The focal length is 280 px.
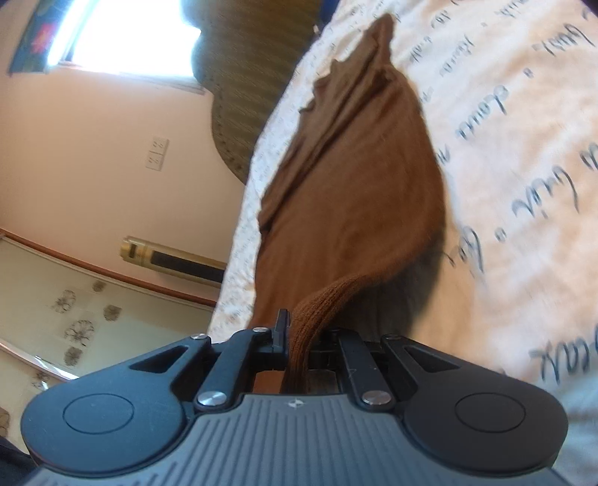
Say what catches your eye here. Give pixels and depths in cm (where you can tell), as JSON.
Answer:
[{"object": "wall switch", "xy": [157, 158], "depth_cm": 126.8}, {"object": "bright window", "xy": [135, 33]}]

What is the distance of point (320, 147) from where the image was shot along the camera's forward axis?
375 mm

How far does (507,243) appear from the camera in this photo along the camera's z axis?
0.103 m

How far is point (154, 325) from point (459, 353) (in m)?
1.457

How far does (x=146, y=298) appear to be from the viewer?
142.9cm

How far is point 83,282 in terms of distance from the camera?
125.1 centimetres

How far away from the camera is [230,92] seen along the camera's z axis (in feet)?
3.868

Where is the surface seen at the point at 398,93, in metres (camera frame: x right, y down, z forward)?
(0.094, -0.146, 0.215)

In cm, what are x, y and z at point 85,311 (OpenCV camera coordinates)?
(-105.5, 30.2, 108.1)

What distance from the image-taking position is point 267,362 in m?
0.090

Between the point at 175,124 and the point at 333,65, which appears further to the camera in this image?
the point at 175,124

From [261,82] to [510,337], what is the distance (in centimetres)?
142.0

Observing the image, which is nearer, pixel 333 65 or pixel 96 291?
pixel 333 65

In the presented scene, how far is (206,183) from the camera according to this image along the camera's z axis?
1.350 meters

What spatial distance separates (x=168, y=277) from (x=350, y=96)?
1473mm

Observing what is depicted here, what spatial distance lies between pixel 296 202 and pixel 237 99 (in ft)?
3.477

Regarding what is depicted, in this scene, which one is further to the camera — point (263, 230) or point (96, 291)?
point (96, 291)

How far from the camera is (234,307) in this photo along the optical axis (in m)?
0.649
